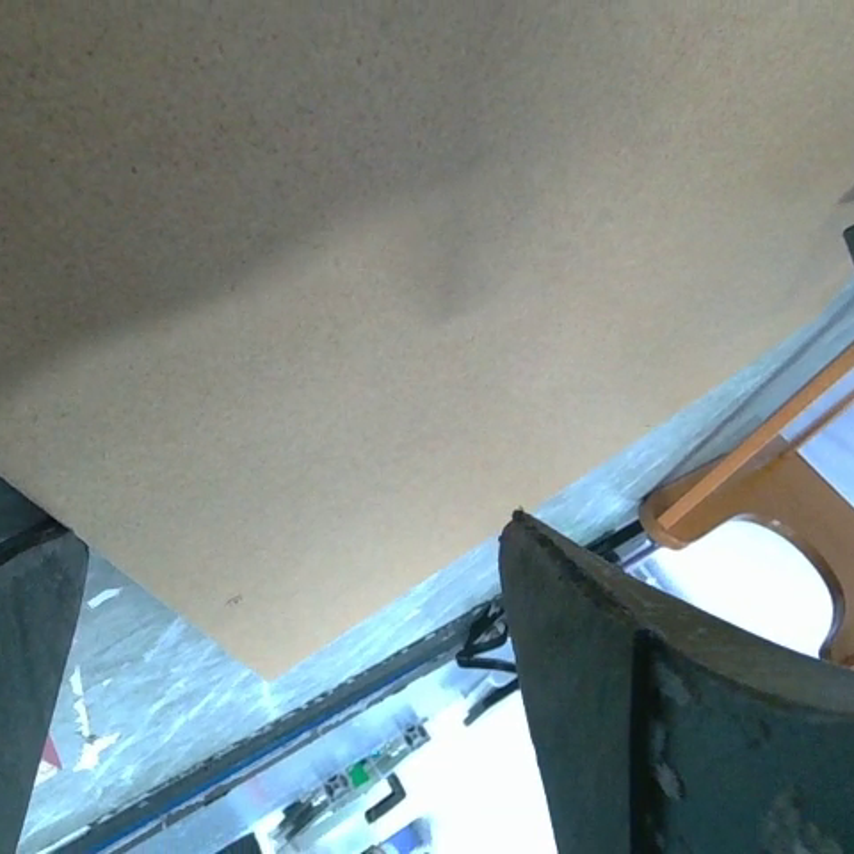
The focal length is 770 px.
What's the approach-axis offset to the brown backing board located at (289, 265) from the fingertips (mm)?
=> 13 mm.
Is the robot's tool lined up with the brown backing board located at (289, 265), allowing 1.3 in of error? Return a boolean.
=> False
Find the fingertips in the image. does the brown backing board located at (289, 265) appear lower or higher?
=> Higher.
